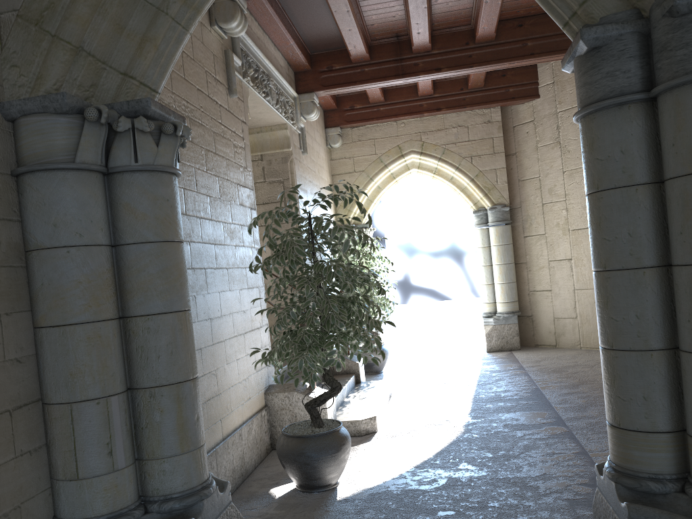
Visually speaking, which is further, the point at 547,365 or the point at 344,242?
the point at 547,365

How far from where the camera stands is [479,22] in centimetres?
515

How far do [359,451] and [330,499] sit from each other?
0.78 metres

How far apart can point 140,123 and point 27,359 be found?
0.80m

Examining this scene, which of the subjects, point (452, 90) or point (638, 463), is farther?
point (452, 90)

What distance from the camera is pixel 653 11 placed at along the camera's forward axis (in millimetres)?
1589

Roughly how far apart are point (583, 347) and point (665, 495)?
5.46 metres

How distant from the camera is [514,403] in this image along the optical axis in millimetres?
4605

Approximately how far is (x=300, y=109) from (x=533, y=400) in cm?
348

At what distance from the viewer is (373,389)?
16.8 feet

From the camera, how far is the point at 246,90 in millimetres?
4289

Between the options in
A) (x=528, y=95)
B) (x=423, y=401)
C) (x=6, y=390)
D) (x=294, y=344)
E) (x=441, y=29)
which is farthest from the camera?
(x=528, y=95)

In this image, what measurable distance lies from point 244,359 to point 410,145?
177 inches

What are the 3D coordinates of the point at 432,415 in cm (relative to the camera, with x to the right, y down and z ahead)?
(65, 96, 449)

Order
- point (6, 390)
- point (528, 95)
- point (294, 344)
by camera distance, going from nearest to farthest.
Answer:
point (6, 390) → point (294, 344) → point (528, 95)

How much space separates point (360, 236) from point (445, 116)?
449cm

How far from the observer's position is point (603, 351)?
1800 mm

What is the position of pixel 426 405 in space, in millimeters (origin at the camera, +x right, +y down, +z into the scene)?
(650, 956, 4860)

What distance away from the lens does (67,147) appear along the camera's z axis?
1794mm

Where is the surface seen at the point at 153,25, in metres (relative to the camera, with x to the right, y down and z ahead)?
(-0.61, -0.83, 1.89)

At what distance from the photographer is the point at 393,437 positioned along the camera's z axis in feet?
13.2

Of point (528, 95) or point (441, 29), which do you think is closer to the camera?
point (441, 29)

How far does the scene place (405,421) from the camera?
4409 millimetres
